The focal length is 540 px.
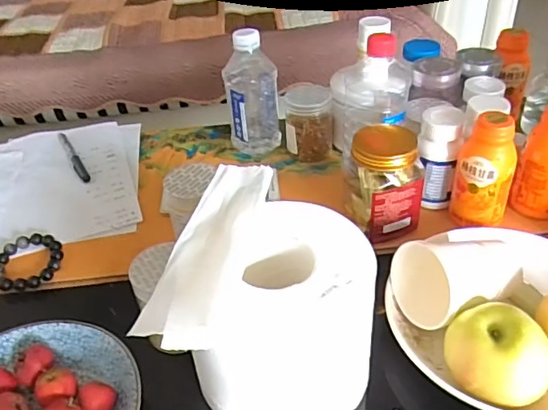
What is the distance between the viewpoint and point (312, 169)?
667 millimetres

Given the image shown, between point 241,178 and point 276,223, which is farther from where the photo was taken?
point 241,178

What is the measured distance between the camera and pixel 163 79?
1.20 metres

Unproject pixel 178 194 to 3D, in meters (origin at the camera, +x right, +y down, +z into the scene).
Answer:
(-0.092, -0.010, 0.518)

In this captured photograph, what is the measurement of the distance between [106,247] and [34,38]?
887 millimetres

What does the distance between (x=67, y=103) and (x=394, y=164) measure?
93.1 centimetres

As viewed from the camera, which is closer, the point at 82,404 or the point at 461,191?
the point at 82,404

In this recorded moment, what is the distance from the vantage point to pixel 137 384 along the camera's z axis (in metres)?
0.41

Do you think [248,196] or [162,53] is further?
[162,53]

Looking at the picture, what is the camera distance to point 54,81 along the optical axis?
1.18 m

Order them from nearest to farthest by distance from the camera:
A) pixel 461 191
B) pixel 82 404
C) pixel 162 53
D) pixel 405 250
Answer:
pixel 82 404 < pixel 405 250 < pixel 461 191 < pixel 162 53

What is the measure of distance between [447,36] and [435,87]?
2.208ft

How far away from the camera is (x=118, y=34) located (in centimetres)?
122.4

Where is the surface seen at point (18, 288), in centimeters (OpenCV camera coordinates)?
(-25.6, 8.4, 53.8)

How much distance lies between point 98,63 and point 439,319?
39.49 inches

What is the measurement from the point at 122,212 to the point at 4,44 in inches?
33.97

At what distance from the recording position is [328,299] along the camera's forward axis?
1.178 feet

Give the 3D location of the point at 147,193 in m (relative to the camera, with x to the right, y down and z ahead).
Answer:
(-0.153, -0.014, 0.647)

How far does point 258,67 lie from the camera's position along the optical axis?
658mm

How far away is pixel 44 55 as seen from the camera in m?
1.20

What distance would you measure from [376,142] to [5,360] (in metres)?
0.38

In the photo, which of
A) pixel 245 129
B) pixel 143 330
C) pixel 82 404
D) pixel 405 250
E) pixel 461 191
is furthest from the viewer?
pixel 245 129

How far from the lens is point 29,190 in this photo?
0.66 metres
